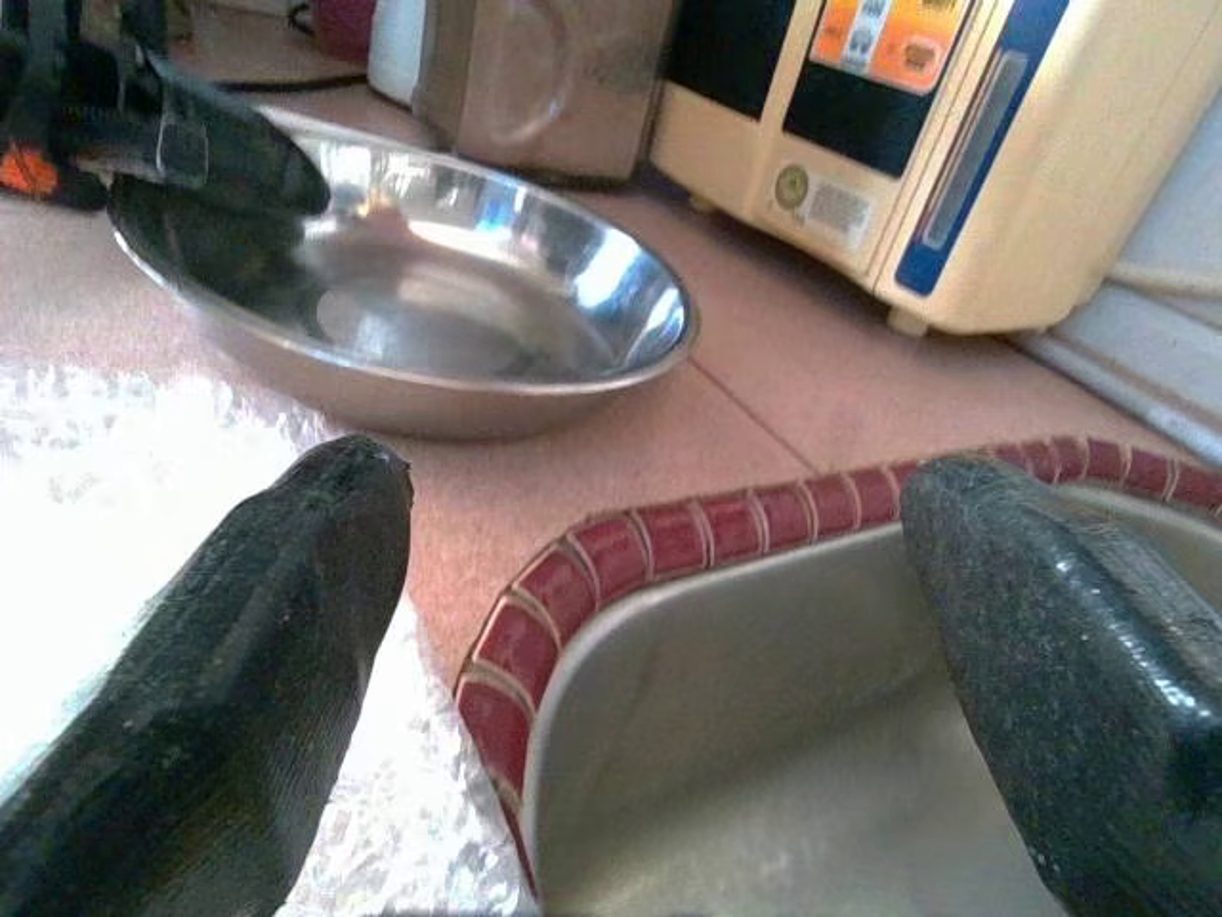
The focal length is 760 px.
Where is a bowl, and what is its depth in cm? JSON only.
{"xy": [455, 304], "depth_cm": 26.9}
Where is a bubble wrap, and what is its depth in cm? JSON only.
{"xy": [125, 467], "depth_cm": 16.3}
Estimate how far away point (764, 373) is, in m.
0.289
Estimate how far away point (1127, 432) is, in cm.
31.9
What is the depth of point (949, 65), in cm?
28.2
